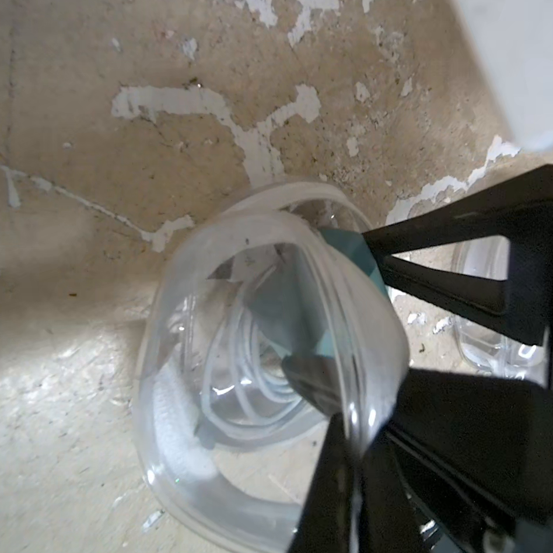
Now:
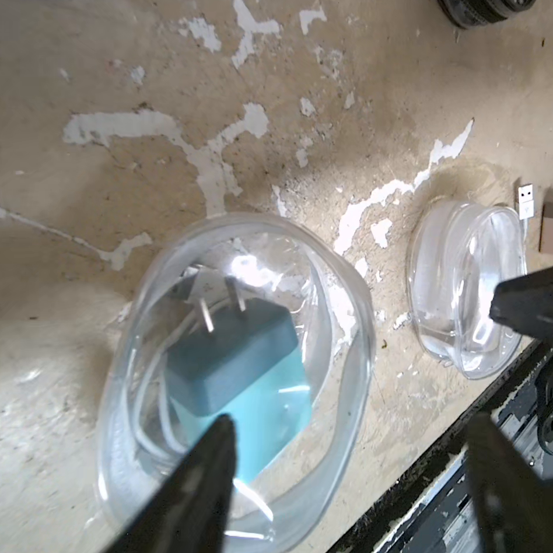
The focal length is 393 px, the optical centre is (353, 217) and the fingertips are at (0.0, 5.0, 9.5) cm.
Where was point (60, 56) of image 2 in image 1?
[112, 24]
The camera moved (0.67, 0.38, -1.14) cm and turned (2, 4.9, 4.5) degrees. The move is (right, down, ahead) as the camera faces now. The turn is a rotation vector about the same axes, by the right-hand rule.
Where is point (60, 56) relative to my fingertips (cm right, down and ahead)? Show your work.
In image 1: (112, 24)
Lens distortion: small
Corrected for the turn = (112, 24) rotated by (-2, -4.9, -4.5) degrees = (53, 51)
Disparity in x = 53 − 60 = -7 px, too small to triangulate
Depth ≈ 12.1 cm
Right of the camera ≈ -9.0 cm
Down from the camera ≈ -4.7 cm
Offset = (right, down, depth) − fingertips = (-9.0, -4.7, 12.1) − (0.0, 5.0, 9.5) = (-9.0, -9.7, 2.6) cm
Between the fingers? no
